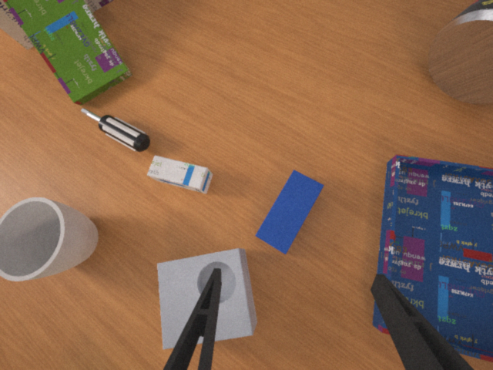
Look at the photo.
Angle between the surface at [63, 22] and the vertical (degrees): 64
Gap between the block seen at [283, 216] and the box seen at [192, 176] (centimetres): 5.9
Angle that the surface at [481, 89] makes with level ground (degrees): 90
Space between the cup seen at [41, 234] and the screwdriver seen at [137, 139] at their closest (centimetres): 7.1
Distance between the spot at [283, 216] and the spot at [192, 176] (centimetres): 8.3
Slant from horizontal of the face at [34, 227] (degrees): 79
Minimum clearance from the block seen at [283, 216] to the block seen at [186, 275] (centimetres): 1.4
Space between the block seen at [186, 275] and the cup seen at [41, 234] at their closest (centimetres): 6.9
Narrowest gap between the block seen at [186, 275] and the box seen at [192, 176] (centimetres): 5.4
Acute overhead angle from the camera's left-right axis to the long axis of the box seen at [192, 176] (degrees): 16
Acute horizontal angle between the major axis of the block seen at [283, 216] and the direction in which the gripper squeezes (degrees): 60
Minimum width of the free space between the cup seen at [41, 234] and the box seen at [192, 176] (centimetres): 6.3
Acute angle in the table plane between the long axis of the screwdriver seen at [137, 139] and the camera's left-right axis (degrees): 30
